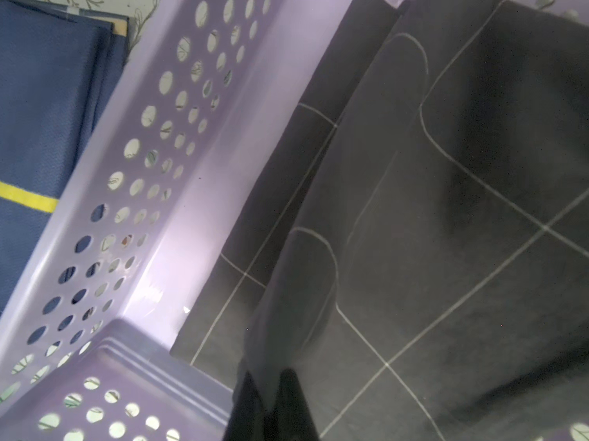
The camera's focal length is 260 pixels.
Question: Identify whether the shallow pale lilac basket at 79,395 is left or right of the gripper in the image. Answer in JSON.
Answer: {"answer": "left"}

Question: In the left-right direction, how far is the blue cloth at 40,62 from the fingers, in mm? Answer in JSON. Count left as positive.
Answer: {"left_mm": 141}

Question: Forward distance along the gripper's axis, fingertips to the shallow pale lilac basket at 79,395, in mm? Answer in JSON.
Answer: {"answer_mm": 36}

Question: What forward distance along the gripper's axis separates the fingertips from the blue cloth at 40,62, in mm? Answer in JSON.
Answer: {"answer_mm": 130}

